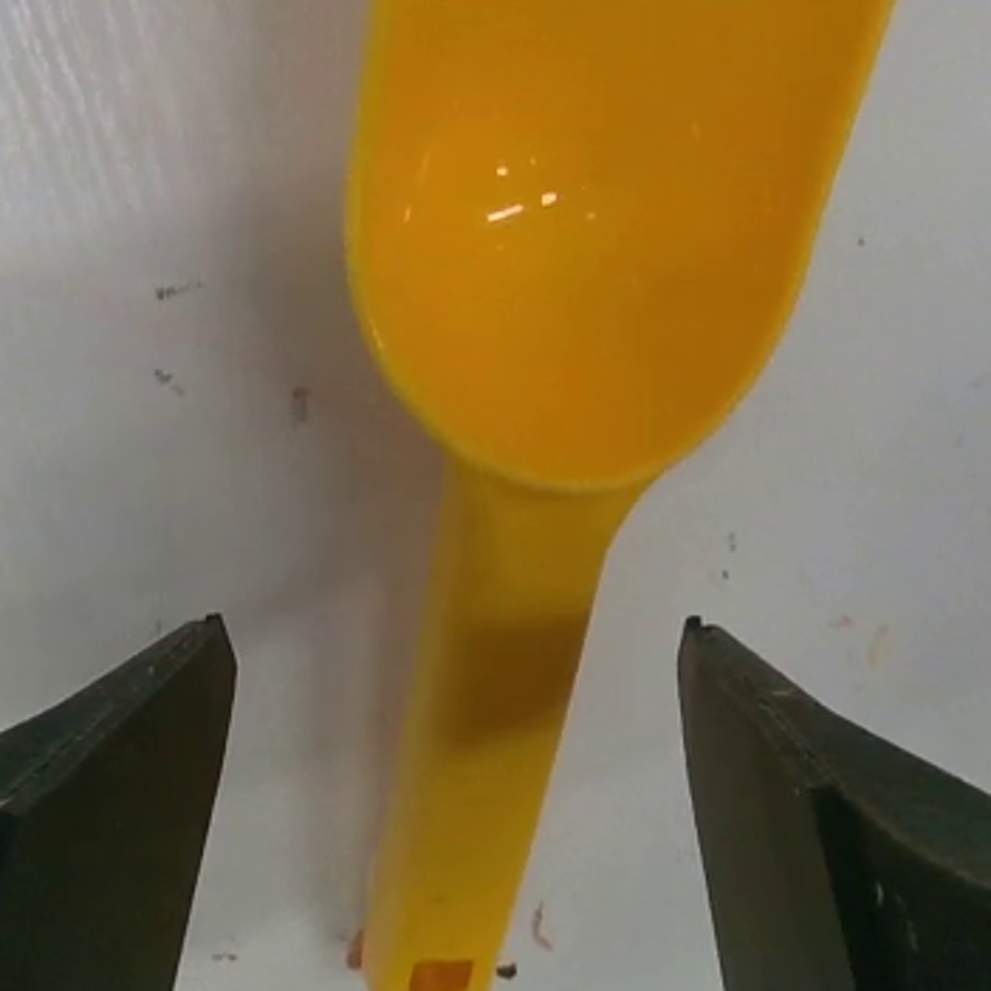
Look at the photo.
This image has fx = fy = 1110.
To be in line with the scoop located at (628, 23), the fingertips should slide 0.8 inches to the right.
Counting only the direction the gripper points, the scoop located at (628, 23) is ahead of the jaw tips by 1.4 inches.
